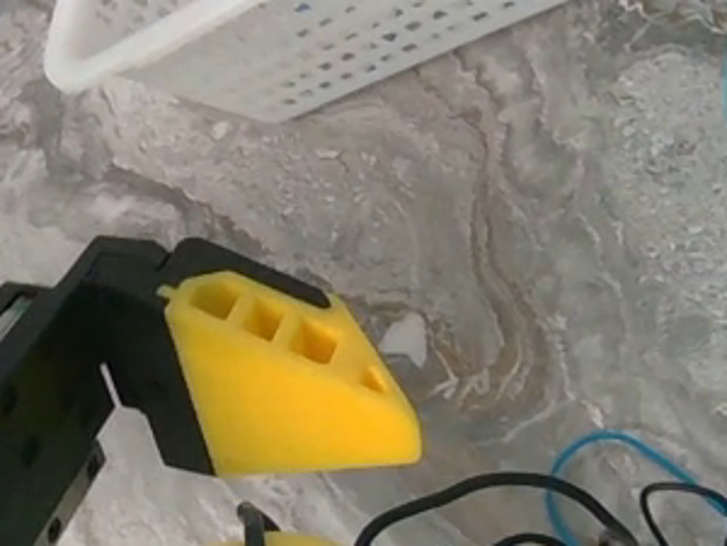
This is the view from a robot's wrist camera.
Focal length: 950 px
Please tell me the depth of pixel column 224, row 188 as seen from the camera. I'd say 44.4 cm.
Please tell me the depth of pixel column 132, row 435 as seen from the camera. I'd say 40.8 cm.
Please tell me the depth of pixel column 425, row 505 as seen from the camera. I'd say 30.8 cm.
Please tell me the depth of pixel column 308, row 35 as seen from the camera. I'd say 34.7 cm.
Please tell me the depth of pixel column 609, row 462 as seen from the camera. I'd say 27.9 cm.
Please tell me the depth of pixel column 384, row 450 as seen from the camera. I'd say 21.5 cm.
